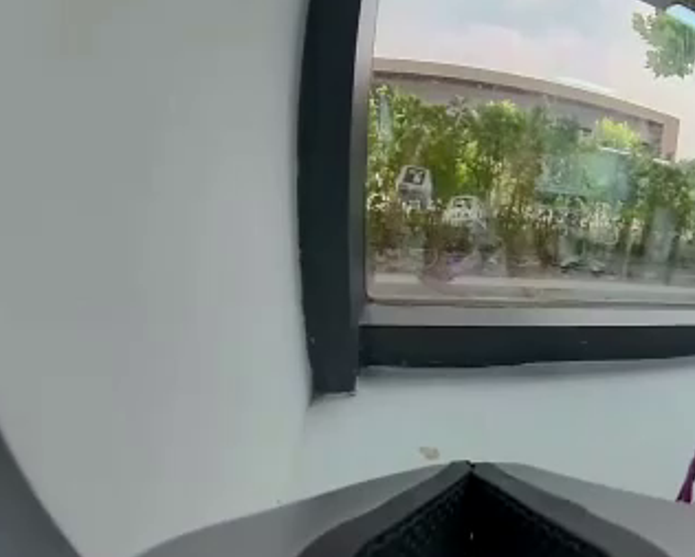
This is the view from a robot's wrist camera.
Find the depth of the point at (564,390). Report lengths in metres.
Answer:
0.286 metres
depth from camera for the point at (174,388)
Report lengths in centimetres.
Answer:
13.0 centimetres
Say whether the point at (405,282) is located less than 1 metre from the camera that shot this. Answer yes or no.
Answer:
yes
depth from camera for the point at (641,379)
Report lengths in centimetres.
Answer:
27.5 centimetres
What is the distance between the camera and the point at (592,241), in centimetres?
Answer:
38.0 centimetres
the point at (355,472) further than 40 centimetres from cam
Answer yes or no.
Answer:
no
